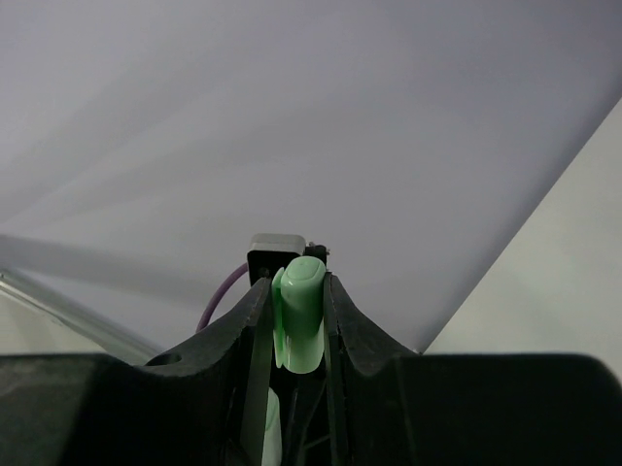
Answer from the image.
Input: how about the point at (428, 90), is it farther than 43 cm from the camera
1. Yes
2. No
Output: 1. Yes
